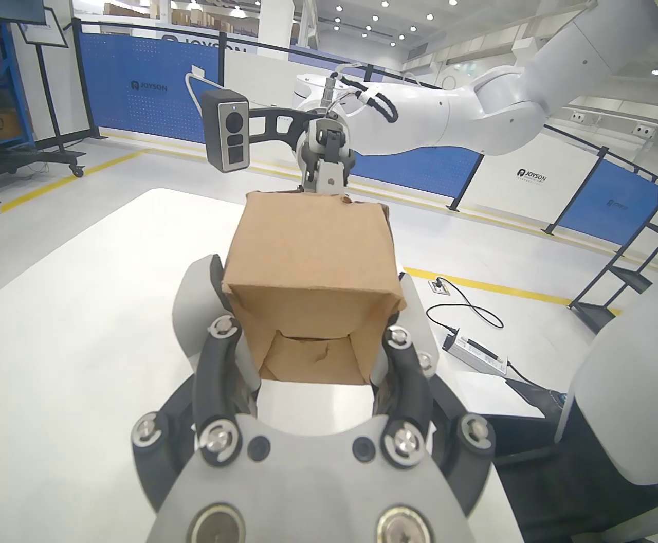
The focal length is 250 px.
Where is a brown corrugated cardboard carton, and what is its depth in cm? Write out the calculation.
Location: (311, 285)
Edges: (222, 283), (401, 291)
Span in the image = √((401 − 222)² + (291 − 283)²) = 179 px
Real span ≈ 6.8 cm
Depth = focal length × real span ÷ span in the image = 250 × 6.8 ÷ 179 = 9.5 cm
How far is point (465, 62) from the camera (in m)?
4.284
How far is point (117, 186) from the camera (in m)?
1.857
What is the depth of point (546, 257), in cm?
237.0
